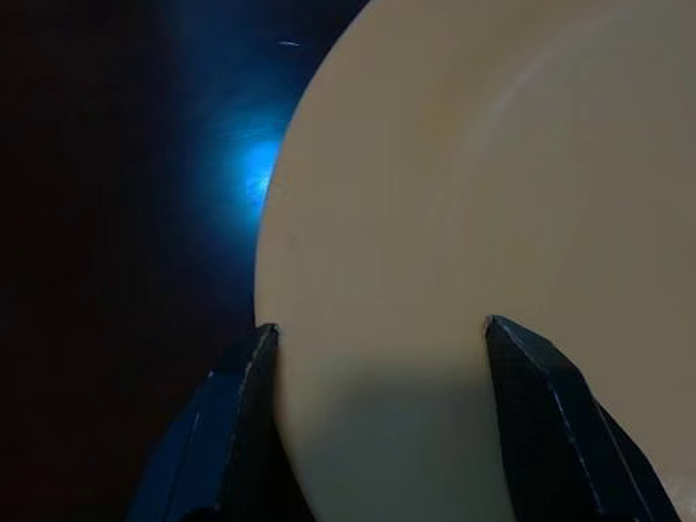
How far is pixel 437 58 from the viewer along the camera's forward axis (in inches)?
5.04

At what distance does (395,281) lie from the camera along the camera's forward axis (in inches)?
4.48

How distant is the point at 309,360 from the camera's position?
10.3 centimetres

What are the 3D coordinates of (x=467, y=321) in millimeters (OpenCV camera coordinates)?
(24, 12, 111)

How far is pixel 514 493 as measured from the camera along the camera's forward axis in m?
0.092

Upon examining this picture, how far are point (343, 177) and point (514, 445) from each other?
63 millimetres

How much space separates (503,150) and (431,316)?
4.4 centimetres

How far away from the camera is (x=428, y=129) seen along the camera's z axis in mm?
127

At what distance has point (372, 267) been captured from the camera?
11.4 centimetres

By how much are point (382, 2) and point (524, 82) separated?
0.126 feet

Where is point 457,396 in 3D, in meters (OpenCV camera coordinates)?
(0.021, 0.026, 0.104)

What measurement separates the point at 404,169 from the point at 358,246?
2.2 cm

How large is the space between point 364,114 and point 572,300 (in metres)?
0.059

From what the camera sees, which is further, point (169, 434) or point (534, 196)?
point (534, 196)

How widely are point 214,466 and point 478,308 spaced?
0.063 m

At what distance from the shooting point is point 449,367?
0.349 ft

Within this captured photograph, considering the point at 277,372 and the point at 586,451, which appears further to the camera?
the point at 277,372

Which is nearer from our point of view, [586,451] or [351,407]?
[586,451]

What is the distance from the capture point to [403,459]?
97 millimetres

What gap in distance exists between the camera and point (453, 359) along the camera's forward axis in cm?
10.7

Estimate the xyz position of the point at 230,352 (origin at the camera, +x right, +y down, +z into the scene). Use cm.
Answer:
(-1.9, 1.5, 9.0)
